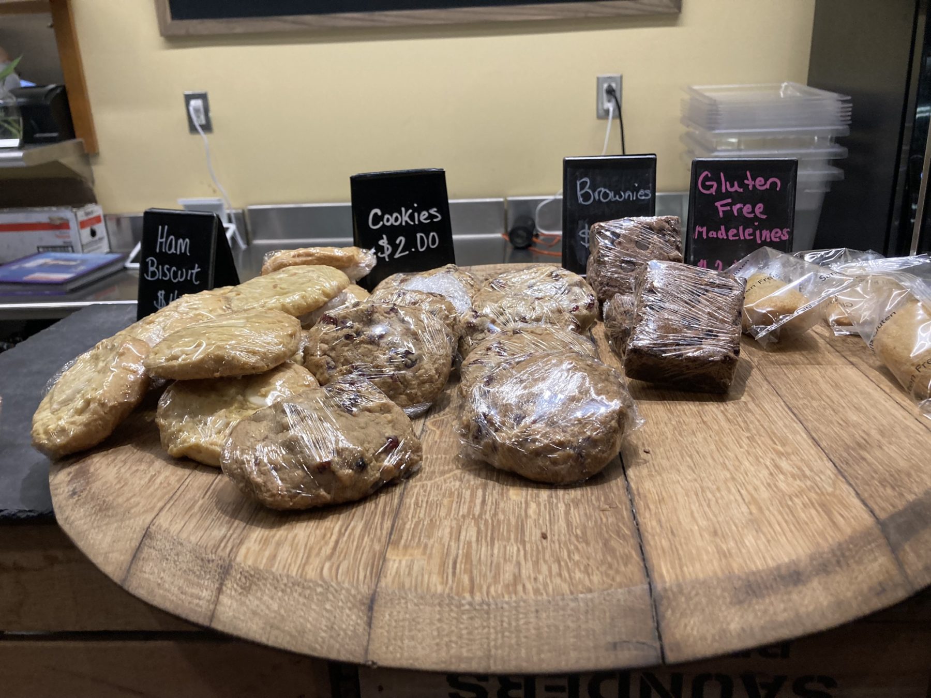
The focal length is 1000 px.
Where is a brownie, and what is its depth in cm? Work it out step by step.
Position in the image: (685, 327)
Opposite edges: (681, 389), (688, 264)
Size in the image = √((688 - 681)² + (389 - 264)²) = 125 px
Real size ≈ 8.4 cm
Distance = focal length · real size / size in the image = 1000 · 8.4 / 125 = 67.2 cm
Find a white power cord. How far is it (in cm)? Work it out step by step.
Position in the image: (215, 181)
Opposite edges: (191, 102), (243, 247)
Size in the image = √((243 - 191)² + (247 - 102)²) = 154 px
Real size ≈ 19.5 cm
Distance = focal length · real size / size in the image = 1000 · 19.5 / 154 = 126.6 cm
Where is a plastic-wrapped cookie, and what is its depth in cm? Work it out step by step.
Position in the image: (321, 446)
Opposite edges: (223, 465), (413, 429)
Size in the image = √((413 - 223)² + (465 - 429)²) = 193 px
Real size ≈ 10.9 cm
Distance = focal length · real size / size in the image = 1000 · 10.9 / 193 = 56.5 cm
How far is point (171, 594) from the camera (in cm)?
51.5
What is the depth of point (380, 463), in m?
0.567
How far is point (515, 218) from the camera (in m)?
1.246
